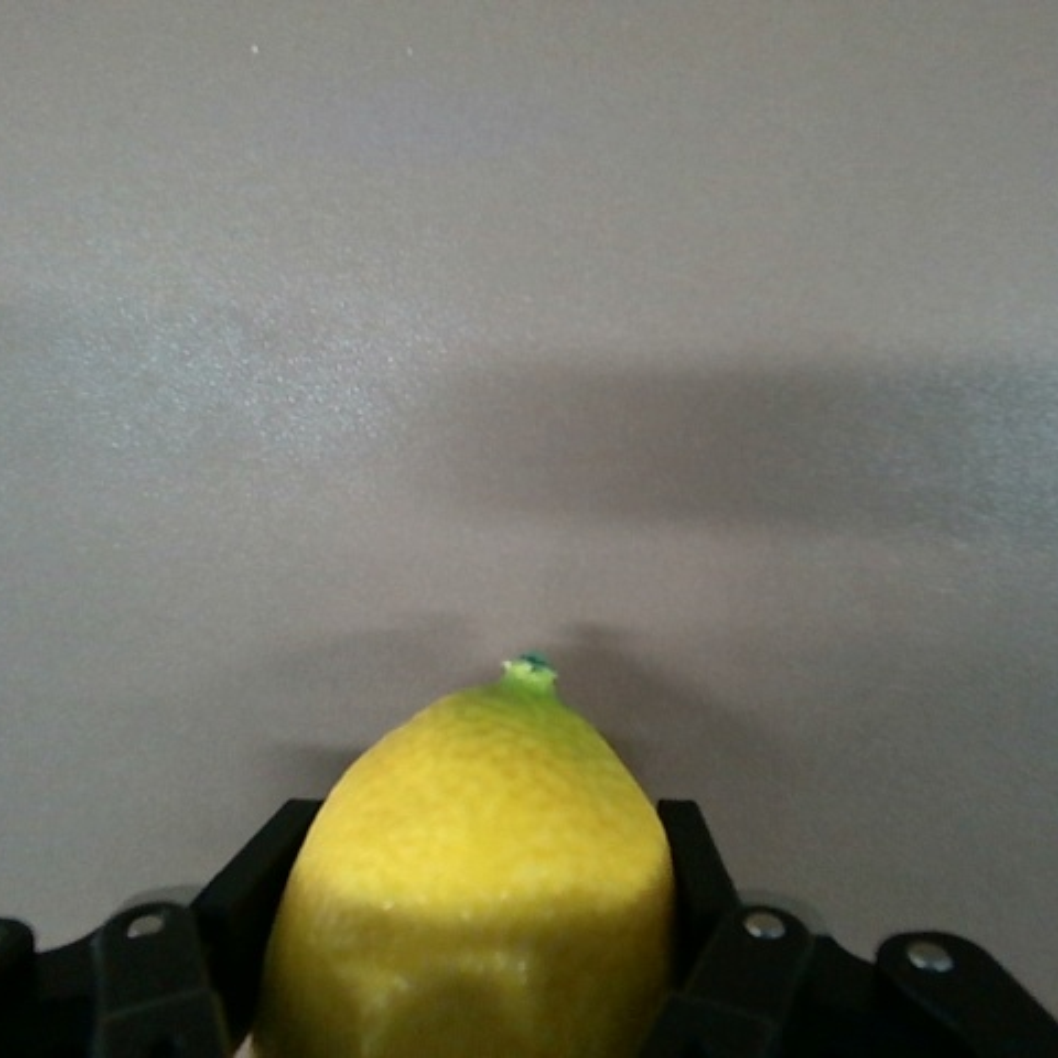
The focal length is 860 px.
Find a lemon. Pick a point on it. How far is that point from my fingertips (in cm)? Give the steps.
Where the fingertips would meet: at (488, 861), depth ≈ 16.4 cm
Lemon: at (479, 898), depth ≈ 11.4 cm
Forward = object depth − fingertip depth = 11.4 − 16.4 = -5.0 cm
Right of the fingertips ≈ 0.2 cm
Down from the fingertips ≈ -1.4 cm
Distance = √(forward² + right² + down²) = √((-5.0)² + 0.2² + (-1.4)²) = 5.2 cm
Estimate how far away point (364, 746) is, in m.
0.173
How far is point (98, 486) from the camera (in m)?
0.168
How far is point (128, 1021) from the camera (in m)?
0.086
